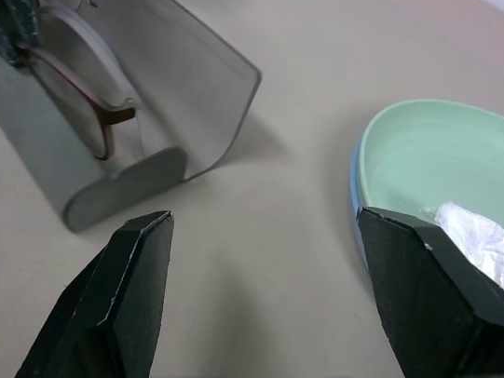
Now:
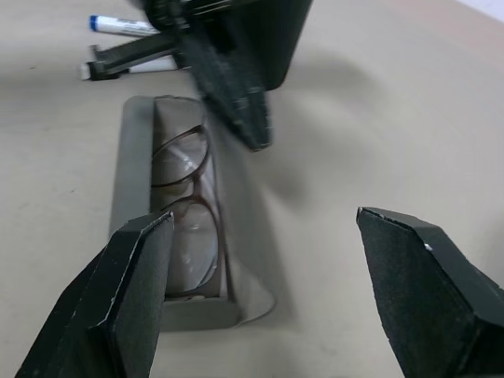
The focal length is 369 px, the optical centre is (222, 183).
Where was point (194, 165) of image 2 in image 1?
moved
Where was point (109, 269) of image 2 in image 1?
on the gripper
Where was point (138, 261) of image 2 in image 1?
on the gripper
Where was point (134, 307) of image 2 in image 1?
on the gripper
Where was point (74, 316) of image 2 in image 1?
on the gripper
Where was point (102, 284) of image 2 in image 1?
on the gripper
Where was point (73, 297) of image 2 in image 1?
on the gripper
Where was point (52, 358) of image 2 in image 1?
on the gripper
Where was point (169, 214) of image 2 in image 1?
on the gripper
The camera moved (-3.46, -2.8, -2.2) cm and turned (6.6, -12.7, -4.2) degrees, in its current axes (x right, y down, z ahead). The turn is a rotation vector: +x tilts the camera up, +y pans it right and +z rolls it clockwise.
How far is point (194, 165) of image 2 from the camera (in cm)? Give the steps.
Match in image 1: it moved, so can't triangulate
Depth by eye ≈ 19.9 cm
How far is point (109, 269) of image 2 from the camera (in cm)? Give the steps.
Match in image 1: it moves with the camera, so can't triangulate
Depth by eye ≈ 7.0 cm
